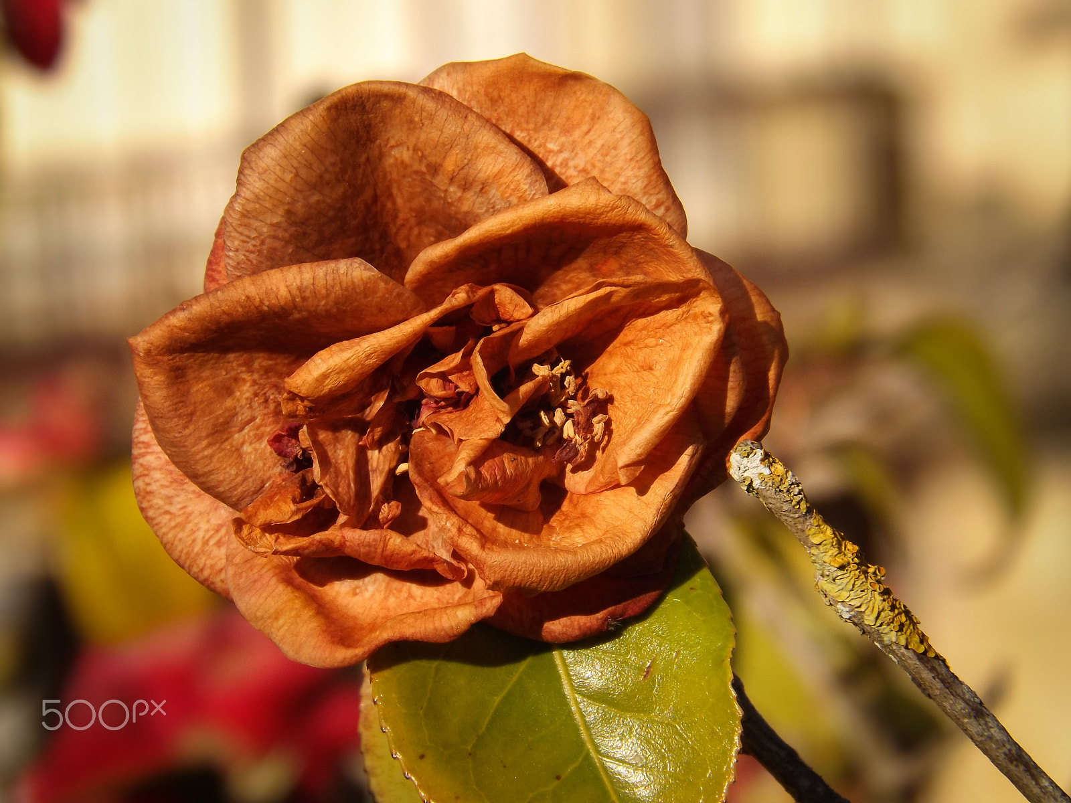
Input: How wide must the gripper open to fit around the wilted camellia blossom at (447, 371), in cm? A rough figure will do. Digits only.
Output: 6
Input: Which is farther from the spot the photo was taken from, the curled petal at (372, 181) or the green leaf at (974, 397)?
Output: green leaf
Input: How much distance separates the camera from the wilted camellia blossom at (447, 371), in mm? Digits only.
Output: 129
